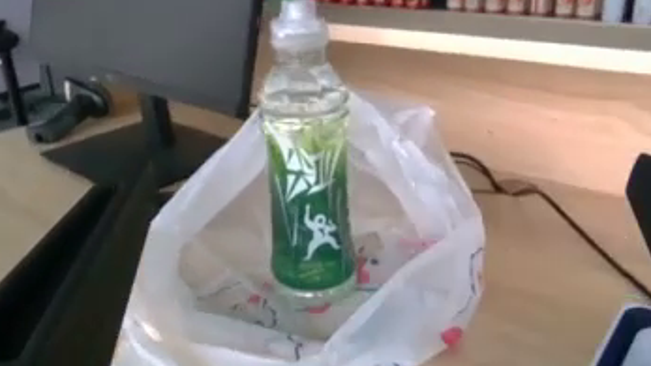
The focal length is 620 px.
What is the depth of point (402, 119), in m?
0.56
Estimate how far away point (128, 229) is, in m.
0.10
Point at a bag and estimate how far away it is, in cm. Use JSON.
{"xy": [214, 340], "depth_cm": 41.3}
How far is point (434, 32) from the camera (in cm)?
61.1
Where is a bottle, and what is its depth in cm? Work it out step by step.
Pixel: (302, 106)
Edge pixels: (269, 153), (346, 150)
Span in pixels = √((346 − 269)² + (153 − 150)²) = 77 px
True span ≈ 5.5 cm
Depth = focal length × true span / span in pixels = 620 × 5.5 / 77 = 44.3 cm
